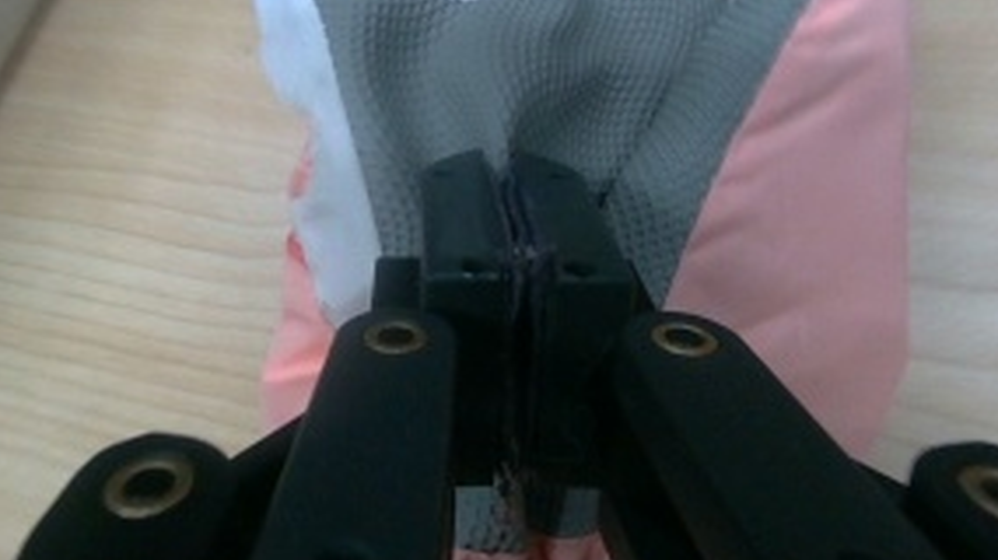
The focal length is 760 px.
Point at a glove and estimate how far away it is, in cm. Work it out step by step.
Location: (628, 19)
Opposite edges: (302, 110), (905, 110)
Size in pixels = 905 - 302 = 603 px
Real size: about 10.0 cm
Distance = focal length * real size / size in pixels = 760 * 10.0 / 603 = 12.6 cm
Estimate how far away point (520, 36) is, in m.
0.120
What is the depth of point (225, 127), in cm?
21.7
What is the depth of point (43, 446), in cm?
18.7
